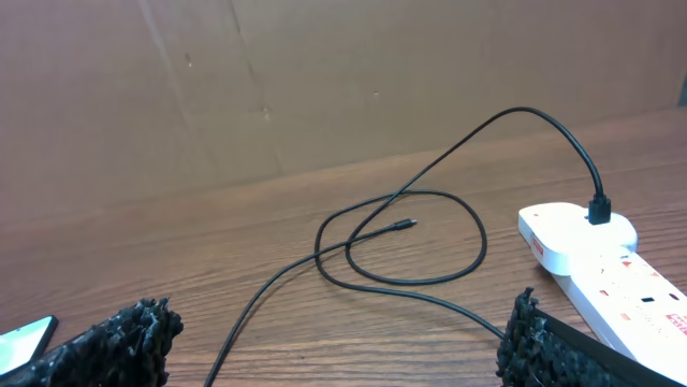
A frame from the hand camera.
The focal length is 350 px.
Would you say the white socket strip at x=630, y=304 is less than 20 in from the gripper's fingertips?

Yes.

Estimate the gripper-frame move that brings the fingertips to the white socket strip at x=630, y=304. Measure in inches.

right 8.0, then down 4.0, then forward 4.6

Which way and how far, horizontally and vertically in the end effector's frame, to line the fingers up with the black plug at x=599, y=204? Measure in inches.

right 7.9, then down 1.9

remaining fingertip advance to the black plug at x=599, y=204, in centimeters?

16.9

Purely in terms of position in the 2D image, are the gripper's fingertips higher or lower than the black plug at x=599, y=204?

Lower.

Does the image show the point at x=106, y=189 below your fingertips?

No.

